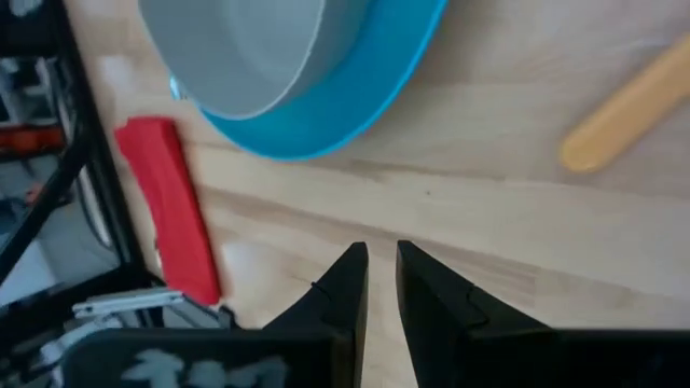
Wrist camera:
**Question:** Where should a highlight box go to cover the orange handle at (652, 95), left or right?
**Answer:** right

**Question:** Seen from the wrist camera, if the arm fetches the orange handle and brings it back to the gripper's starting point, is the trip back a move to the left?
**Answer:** yes

